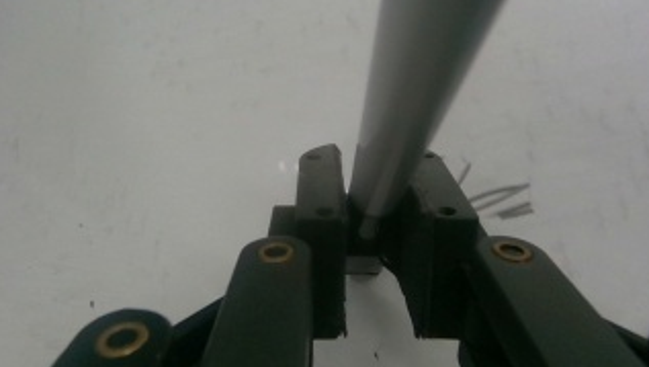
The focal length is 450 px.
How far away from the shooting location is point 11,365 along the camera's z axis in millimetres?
157

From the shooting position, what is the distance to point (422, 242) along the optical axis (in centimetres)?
7.9

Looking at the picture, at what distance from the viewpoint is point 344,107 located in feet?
0.47

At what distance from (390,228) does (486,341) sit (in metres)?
0.03

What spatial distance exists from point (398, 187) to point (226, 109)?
0.10 m

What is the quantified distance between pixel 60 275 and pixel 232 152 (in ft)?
0.26

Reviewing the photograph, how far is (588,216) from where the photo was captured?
4.18 inches

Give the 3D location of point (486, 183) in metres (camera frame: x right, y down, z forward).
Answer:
(0.043, 0.000, 0.118)

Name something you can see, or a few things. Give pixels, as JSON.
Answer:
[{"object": "slim grey pen-shaped marker", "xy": [426, 44]}]

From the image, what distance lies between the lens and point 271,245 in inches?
2.91

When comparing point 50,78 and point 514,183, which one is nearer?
point 514,183

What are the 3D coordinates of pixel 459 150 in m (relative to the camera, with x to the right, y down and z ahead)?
(0.038, -0.009, 0.123)

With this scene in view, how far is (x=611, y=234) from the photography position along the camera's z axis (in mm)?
104

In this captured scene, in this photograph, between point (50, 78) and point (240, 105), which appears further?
point (50, 78)

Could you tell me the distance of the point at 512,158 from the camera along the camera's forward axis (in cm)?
11.7

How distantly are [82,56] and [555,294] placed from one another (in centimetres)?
21.5

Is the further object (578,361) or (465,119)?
(465,119)

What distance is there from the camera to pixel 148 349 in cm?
5.6
